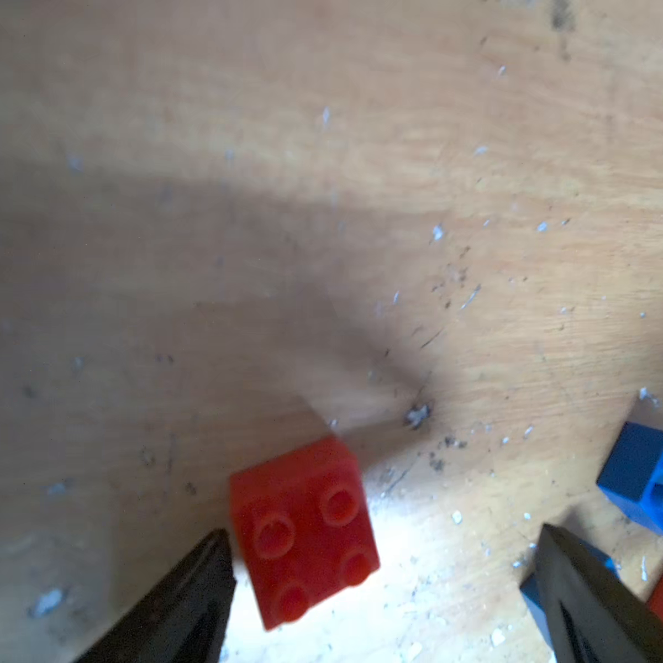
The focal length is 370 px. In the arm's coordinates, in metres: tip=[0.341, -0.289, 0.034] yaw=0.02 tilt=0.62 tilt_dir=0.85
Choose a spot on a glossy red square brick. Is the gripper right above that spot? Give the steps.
Glossy red square brick: at (304, 531)
Where the gripper would land: (378, 545)
Error right in the picture ≈ -0.020 m
Error up in the picture ≈ 0.008 m
Picture right, in the arm's axes = (cos(yaw), sin(yaw)) = (cos(0.02), sin(0.02)) = (1.000, 0.020)
Picture up, in the arm's axes = (-sin(yaw), cos(yaw)) = (-0.020, 1.000)
Move = error right * picture right + error up * picture up = -0.020 * (1.000, 0.020) + 0.008 * (-0.020, 1.000) = (-0.020, 0.008) m
Target = tip + move = (0.341, -0.289) + (-0.020, 0.008) = (0.321, -0.281) m
Distance to move = sqrt((-0.020)^2 + 0.008^2) = 0.022 m
Lined up (within 0.02 m)? 0.022 >= 0.02, so no
